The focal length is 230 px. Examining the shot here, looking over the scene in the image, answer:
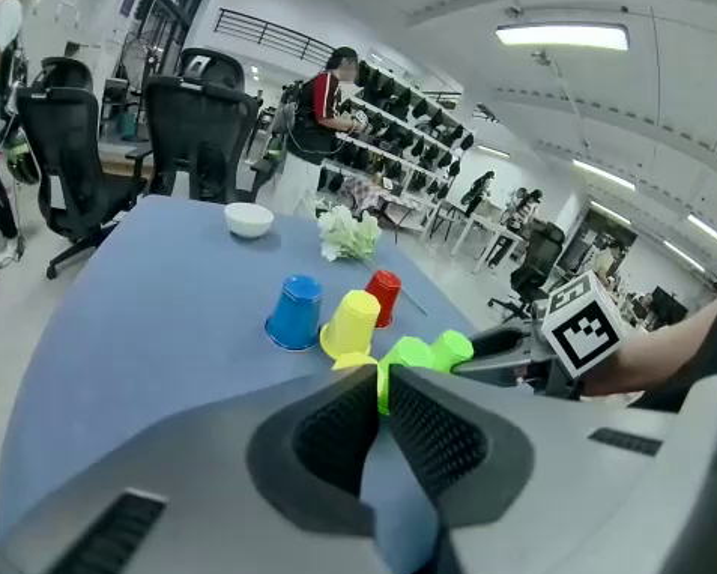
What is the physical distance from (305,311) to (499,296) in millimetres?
3102

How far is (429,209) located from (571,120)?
274.2 cm

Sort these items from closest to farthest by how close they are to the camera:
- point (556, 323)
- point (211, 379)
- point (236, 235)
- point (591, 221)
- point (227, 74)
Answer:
point (556, 323)
point (211, 379)
point (236, 235)
point (227, 74)
point (591, 221)

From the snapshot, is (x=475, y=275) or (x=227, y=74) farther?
(x=475, y=275)

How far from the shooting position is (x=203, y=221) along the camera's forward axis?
43.4 cm

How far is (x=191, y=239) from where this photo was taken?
37.5 cm

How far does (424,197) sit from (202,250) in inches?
131.01

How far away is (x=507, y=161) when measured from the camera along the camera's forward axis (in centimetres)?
390.2

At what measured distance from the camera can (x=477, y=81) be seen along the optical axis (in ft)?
8.301

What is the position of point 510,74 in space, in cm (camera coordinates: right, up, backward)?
(207.5, 293.5, -190.6)

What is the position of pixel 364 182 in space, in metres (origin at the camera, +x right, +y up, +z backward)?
(0.047, 1.045, -2.117)

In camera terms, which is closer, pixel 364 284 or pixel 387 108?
pixel 364 284

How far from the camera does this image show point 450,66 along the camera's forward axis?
232.6cm

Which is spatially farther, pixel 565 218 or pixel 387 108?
pixel 565 218

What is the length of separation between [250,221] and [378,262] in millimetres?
312

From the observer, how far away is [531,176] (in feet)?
12.409

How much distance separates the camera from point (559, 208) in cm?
361.3

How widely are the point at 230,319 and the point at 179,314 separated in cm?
6.7

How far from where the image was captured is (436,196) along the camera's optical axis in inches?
125.64

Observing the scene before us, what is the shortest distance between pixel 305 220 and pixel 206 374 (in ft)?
1.616

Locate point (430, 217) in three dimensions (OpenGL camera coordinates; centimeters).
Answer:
(115.7, 111.8, -340.3)

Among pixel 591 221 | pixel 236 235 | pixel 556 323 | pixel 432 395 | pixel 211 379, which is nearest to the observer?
pixel 432 395

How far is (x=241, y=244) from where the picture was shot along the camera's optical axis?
42.5cm
